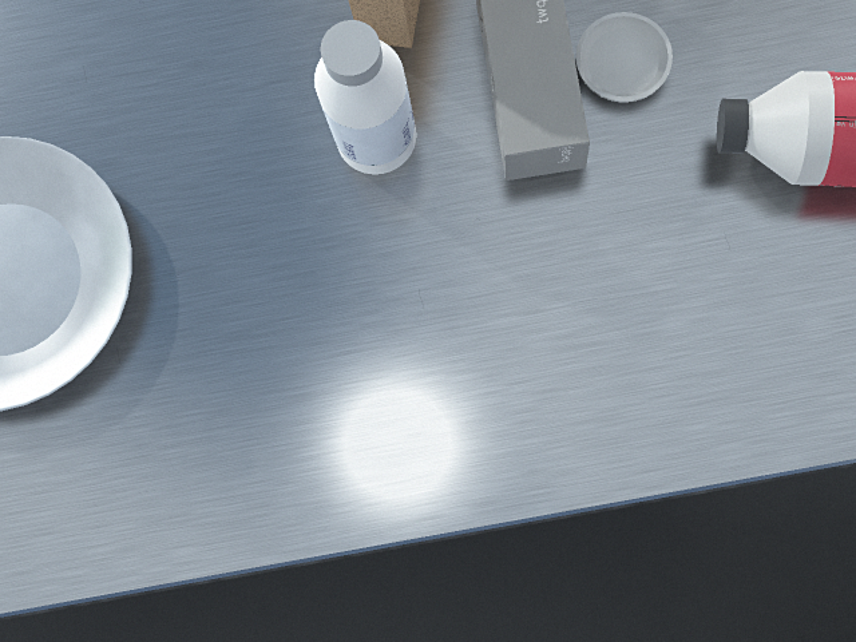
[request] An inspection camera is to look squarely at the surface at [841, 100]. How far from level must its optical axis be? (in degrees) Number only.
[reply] 83
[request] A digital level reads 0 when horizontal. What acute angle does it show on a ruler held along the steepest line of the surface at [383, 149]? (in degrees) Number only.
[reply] 90
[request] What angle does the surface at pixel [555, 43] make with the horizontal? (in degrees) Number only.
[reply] 0
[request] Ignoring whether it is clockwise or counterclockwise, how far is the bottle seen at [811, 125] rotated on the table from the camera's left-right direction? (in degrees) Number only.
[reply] 4
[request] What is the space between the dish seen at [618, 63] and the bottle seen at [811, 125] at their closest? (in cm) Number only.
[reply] 3.9
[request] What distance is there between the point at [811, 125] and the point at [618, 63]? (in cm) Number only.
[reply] 12.8
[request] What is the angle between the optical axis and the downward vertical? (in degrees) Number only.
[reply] 13
